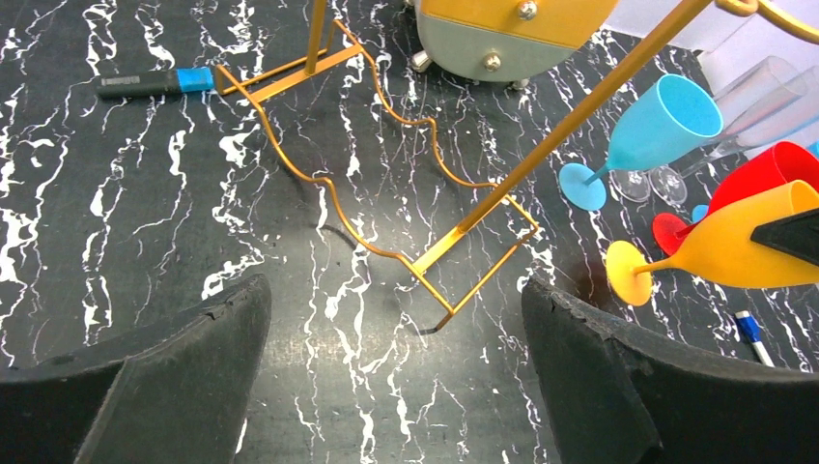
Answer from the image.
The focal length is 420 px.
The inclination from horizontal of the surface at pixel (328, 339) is 0°.
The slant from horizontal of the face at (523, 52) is 89°.
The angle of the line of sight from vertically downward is 32°.
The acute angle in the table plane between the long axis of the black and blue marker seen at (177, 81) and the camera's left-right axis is 24°.
